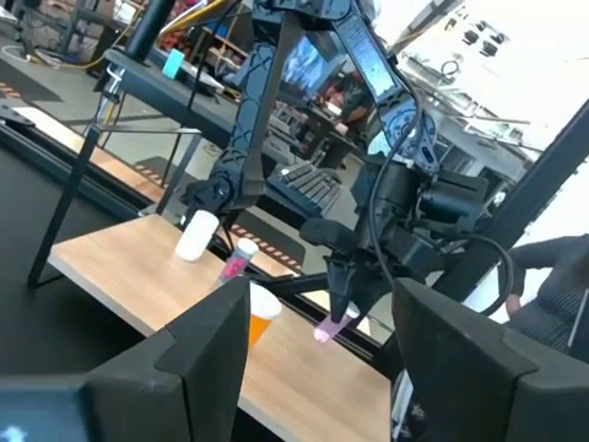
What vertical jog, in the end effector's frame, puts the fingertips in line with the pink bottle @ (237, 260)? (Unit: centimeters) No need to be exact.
The up/down offset of the pink bottle @ (237, 260) from the tool axis, in the tool frame, is 16 centimeters down.
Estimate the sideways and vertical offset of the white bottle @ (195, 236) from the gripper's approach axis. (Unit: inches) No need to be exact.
Move the gripper 5 inches to the left and 5 inches down.
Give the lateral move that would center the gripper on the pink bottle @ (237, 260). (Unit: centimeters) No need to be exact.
Roughly 7 centimeters to the left.
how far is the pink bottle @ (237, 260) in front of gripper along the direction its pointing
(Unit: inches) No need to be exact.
The pink bottle @ (237, 260) is 14 inches ahead.
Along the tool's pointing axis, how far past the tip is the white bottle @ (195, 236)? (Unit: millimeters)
362 millimeters more.
